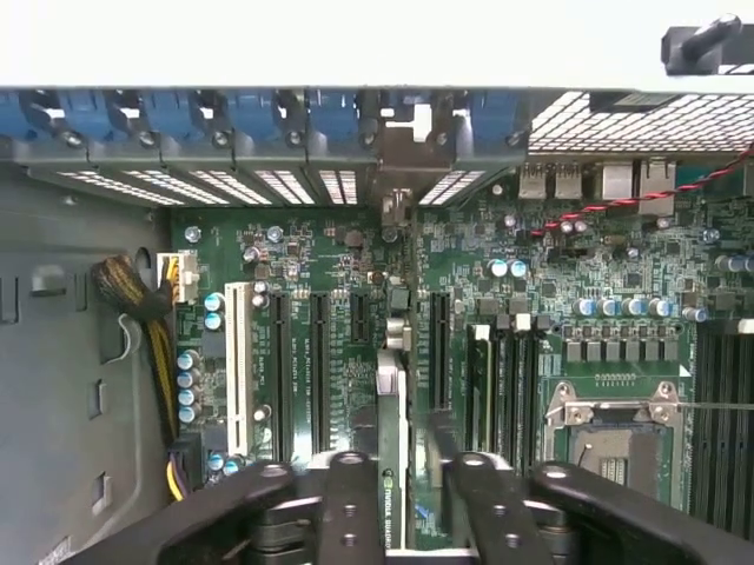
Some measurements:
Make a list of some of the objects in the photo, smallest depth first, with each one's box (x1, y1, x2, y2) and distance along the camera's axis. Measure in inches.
blue plastic latch: [223, 89, 280, 140]; 4.6 in
blue plastic latch: [58, 89, 128, 142]; 4.6 in
blue plastic latch: [140, 89, 206, 141]; 4.6 in
blue plastic latch: [310, 89, 358, 141]; 4.6 in
blue plastic latch: [469, 91, 518, 148]; 4.6 in
green motherboard: [172, 178, 754, 550]; 9.5 in

